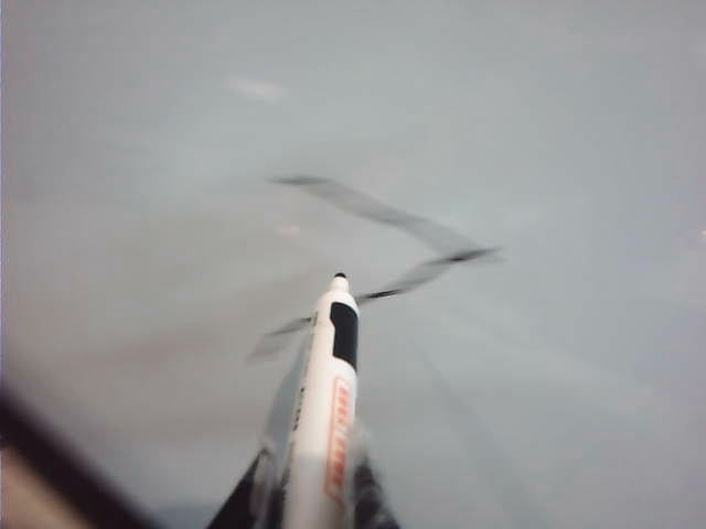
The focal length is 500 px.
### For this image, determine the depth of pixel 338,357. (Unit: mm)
130

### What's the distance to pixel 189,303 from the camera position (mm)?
291

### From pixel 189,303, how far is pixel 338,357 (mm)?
187

